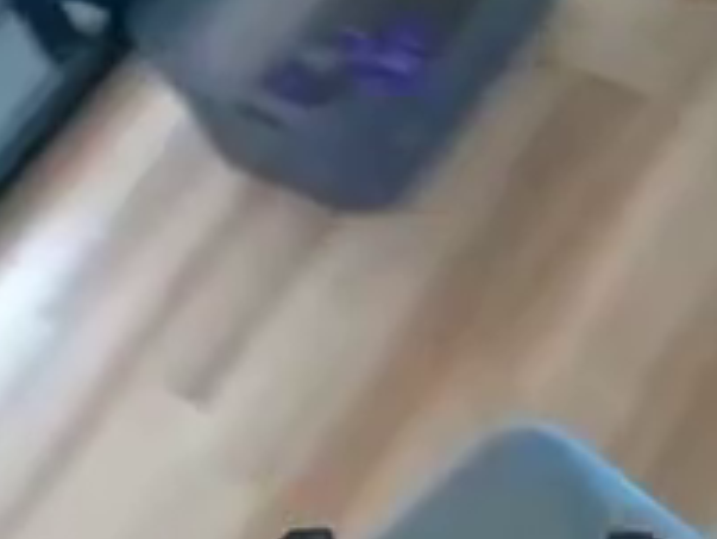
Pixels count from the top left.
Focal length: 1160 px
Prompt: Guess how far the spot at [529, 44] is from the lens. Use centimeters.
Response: 60.7

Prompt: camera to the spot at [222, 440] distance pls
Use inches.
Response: 20.0

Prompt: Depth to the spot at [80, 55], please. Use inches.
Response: 26.4

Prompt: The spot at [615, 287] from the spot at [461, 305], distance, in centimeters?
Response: 6.8

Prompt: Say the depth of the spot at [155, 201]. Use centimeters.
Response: 60.6

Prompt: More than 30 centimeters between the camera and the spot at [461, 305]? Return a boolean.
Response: True

